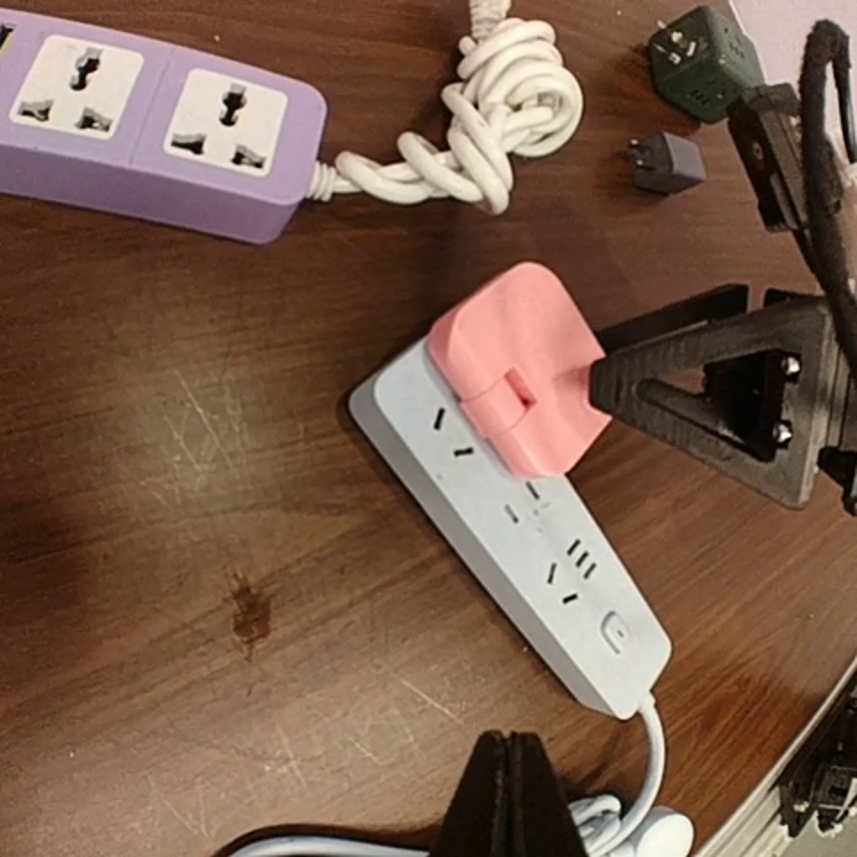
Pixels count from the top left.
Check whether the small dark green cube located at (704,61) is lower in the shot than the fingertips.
No.

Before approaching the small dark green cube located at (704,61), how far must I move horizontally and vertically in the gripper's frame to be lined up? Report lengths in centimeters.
The gripper should go 12.0 centimeters to the right and 17.6 centimeters up.

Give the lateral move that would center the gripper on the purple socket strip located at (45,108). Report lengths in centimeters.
13.4 centimeters to the left, more or less.

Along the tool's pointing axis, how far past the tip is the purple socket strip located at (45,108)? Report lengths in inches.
Approximately 3.4 inches.

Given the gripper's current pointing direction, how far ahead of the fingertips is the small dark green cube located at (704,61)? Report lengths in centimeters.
31.3 centimeters or so.

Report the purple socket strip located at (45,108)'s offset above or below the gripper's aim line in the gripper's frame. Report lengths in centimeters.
The up/down offset of the purple socket strip located at (45,108) from the tool axis, in the end effector's frame, is 12.6 centimeters up.

